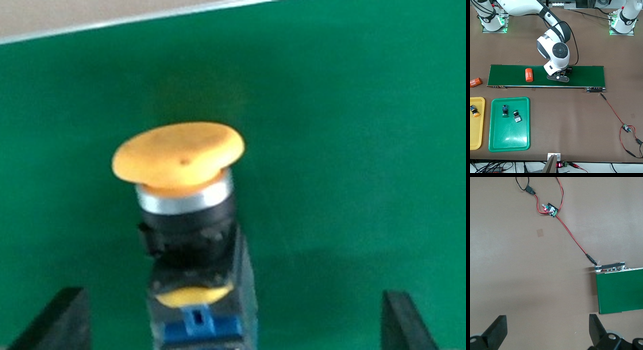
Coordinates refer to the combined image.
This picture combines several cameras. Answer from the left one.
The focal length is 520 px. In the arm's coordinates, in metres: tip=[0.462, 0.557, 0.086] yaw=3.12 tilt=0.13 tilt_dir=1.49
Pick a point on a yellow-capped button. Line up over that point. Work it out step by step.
Yellow-capped button: at (190, 237)
Where the gripper would land: (240, 307)
Gap right in the picture ≈ -0.014 m
Gap up in the picture ≈ 0.028 m
Picture right, in the arm's axes = (cos(yaw), sin(yaw)) = (cos(3.12), sin(3.12)) = (-1.000, 0.022)
Picture up, in the arm's axes = (-sin(yaw), cos(yaw)) = (-0.022, -1.000)
Move = gap right × picture right + gap up × picture up = -0.014 × (-1.000, 0.022) + 0.028 × (-0.022, -1.000) = (0.013, -0.028) m
Goal = tip + move = (0.462, 0.557) + (0.013, -0.028) = (0.475, 0.529) m
Length of the move = √(0.013² + (-0.028)²) = 0.031 m
Already lined up (within 0.02 m)? 0.031 ≥ 0.02, so no
